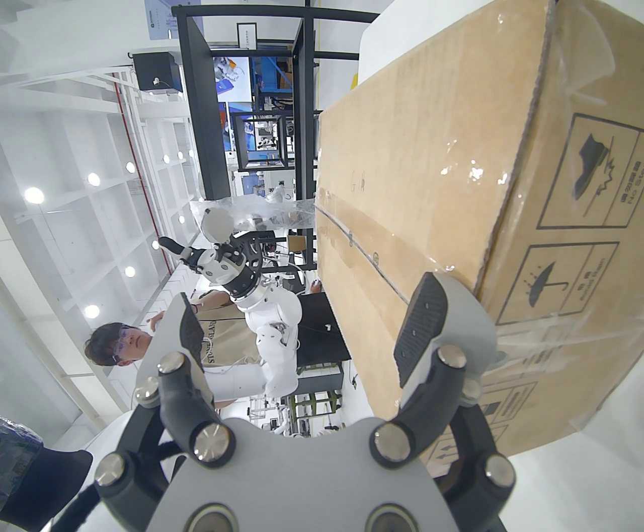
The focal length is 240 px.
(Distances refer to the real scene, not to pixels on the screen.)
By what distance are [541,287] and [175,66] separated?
4.01 m

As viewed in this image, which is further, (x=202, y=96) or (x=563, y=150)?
(x=202, y=96)

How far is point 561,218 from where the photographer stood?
0.08m

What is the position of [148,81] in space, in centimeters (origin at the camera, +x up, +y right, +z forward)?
(215.5, -200.8, 269.4)

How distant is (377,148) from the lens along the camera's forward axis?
0.16 m

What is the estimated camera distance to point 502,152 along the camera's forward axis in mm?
76

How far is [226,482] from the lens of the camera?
4.6 cm

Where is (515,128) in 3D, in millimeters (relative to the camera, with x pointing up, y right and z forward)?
(42, 62, 71)

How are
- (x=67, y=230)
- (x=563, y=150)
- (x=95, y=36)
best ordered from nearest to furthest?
(x=563, y=150), (x=95, y=36), (x=67, y=230)

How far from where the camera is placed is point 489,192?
0.271 feet

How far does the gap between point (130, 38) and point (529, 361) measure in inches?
167.87

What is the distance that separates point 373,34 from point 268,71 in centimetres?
304.3

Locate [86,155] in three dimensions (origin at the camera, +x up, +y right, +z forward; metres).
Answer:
(1.626, -3.501, 3.447)

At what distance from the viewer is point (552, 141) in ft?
0.22

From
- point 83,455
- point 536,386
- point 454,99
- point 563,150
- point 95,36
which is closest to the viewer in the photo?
point 563,150

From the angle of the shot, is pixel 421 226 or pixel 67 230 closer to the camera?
pixel 421 226

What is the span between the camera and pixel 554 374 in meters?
0.12

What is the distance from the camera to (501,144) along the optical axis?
7.7 centimetres

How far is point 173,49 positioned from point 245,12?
3072mm

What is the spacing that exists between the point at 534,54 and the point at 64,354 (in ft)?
14.70

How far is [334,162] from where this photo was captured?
0.26 metres

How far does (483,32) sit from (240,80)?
12.130 ft

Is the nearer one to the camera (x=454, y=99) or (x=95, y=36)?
(x=454, y=99)
